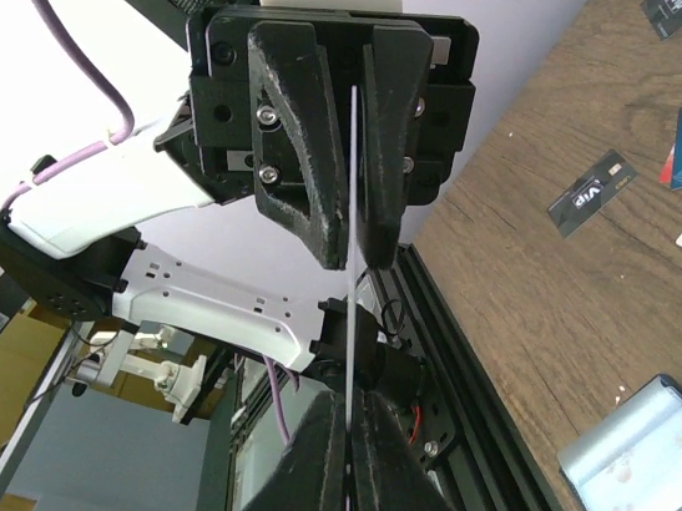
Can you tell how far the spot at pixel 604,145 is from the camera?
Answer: 18.8 inches
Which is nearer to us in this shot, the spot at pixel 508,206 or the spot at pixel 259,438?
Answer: The spot at pixel 508,206
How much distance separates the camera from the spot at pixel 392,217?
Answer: 4.4 inches
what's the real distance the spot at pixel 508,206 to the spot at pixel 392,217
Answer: 19.5 inches
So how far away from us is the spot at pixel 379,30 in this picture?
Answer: 5.8 inches
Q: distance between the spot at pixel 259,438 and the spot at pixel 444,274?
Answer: 20.2 inches
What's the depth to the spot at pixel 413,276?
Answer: 27.3 inches
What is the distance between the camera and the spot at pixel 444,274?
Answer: 24.7 inches
